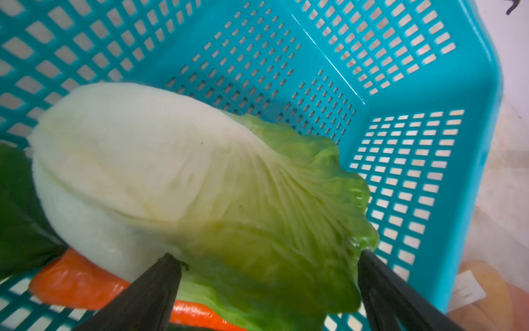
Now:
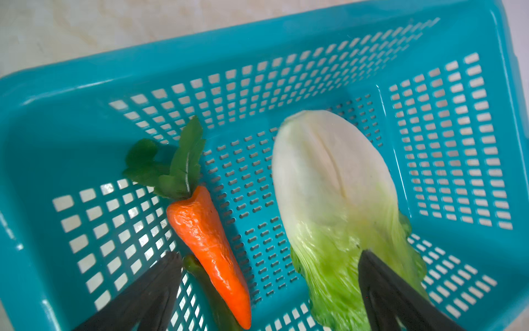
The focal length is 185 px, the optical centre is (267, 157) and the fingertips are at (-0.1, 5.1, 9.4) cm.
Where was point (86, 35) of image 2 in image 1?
out of view
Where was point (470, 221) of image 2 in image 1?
[416, 69]
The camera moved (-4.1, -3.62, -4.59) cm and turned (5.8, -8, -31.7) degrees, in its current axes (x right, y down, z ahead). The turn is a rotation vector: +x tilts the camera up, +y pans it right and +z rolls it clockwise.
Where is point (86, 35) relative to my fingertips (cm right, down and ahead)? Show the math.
Match in image 1: out of view, so can't triangulate
Estimated depth: about 16.6 cm
Right of the camera: about -16.4 cm
Down from the camera: about -10.2 cm
Offset = (right, down, depth) - fingertips = (-16.4, -10.2, 16.6) - (-0.1, 5.1, 9.4) = (-16.3, -15.3, 7.2) cm
Would closing now pinch that exact spot? no
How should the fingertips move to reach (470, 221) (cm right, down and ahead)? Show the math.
Match in image 1: (416, 69)
Lens distortion: small, but non-square pixels can throw off triangulation
Estimated depth: about 20.6 cm
Right of the camera: about 22.6 cm
Down from the camera: about 6.8 cm
Offset = (right, down, depth) - fingertips = (22.6, 6.8, 20.6) - (-0.1, 5.1, 9.4) = (22.7, 1.7, 11.2) cm
Would closing now pinch that exact spot? no
